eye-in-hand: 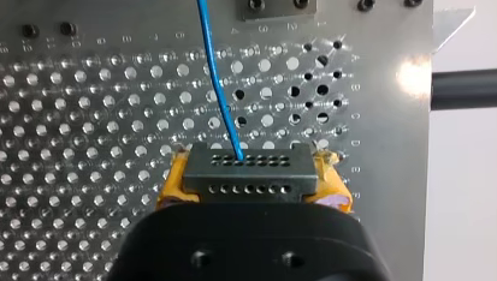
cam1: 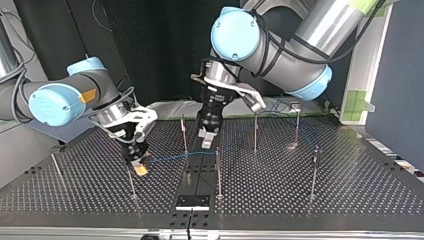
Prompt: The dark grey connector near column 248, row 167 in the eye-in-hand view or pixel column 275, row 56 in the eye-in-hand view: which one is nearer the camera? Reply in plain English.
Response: Weighing the dark grey connector near column 248, row 167 in the eye-in-hand view against pixel column 275, row 56 in the eye-in-hand view for camera distance, the nearer is the dark grey connector near column 248, row 167 in the eye-in-hand view.

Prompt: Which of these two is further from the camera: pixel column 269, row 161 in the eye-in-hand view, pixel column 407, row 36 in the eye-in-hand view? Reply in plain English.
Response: Of the pair pixel column 269, row 161 in the eye-in-hand view and pixel column 407, row 36 in the eye-in-hand view, the one farther out is pixel column 407, row 36 in the eye-in-hand view.

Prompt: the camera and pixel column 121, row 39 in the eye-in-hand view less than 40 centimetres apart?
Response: yep

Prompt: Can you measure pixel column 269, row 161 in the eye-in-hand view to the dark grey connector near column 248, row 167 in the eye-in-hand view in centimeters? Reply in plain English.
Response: The straight-line distance between pixel column 269, row 161 in the eye-in-hand view and the dark grey connector near column 248, row 167 in the eye-in-hand view is 0.8 centimetres.

